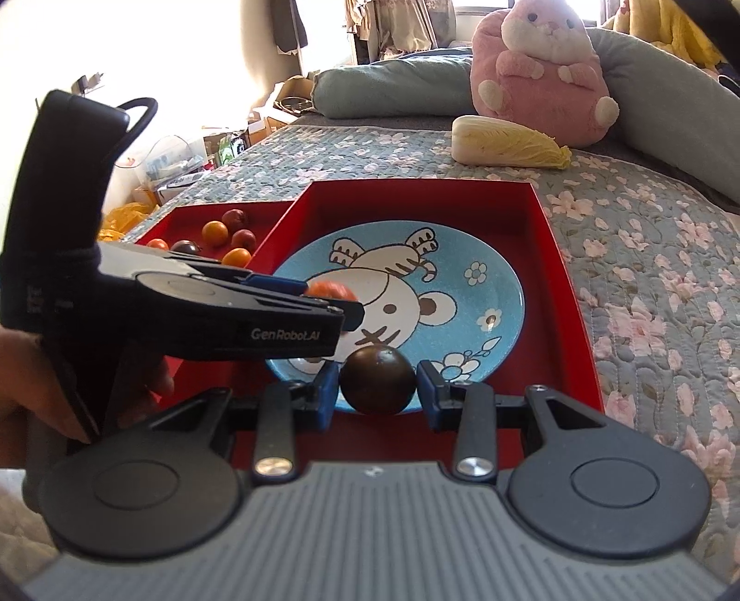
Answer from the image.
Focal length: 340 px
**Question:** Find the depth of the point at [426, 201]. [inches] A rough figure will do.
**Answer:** Somewhere near 13 in.

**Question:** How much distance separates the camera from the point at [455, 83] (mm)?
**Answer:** 693 mm or so.

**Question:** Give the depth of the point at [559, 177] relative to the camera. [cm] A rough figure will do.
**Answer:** Estimated at 45 cm.

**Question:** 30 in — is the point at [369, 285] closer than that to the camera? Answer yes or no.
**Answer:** yes

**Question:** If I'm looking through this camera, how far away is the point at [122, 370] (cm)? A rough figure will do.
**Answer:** Estimated at 10 cm.

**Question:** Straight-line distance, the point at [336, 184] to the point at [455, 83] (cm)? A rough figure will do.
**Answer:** Straight line: 55 cm.

